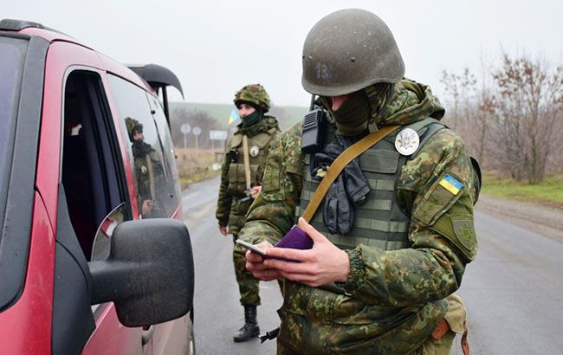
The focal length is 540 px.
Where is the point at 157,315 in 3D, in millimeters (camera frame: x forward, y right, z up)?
(1317, -303, -336)

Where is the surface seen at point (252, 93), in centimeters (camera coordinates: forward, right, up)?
(479, -26, 74)

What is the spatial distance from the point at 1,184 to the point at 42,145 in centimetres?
14

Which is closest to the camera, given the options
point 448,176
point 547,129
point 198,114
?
point 448,176

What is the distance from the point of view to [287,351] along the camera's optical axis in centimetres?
224

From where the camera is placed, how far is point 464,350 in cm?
222

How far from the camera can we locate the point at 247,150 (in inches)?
193

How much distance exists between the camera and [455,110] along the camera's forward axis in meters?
31.0

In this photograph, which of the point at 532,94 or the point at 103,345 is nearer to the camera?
the point at 103,345

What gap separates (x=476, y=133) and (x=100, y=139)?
26.5m

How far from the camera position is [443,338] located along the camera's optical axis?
2.09 metres

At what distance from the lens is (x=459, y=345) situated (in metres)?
4.32

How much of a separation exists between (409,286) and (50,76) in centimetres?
121

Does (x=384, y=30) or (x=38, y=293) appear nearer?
(x=38, y=293)

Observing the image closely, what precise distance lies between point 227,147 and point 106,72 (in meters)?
3.06

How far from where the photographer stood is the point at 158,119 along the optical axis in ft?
11.2

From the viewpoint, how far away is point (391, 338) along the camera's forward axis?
1.98m

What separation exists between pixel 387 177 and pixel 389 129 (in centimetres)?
19

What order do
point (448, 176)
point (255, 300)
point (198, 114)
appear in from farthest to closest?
1. point (198, 114)
2. point (255, 300)
3. point (448, 176)

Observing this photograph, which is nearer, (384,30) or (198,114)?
(384,30)

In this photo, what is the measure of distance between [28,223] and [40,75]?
440 millimetres

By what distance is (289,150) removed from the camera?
2232 mm

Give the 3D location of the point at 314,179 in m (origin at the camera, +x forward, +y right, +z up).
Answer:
(2.09, 0.13, -0.01)
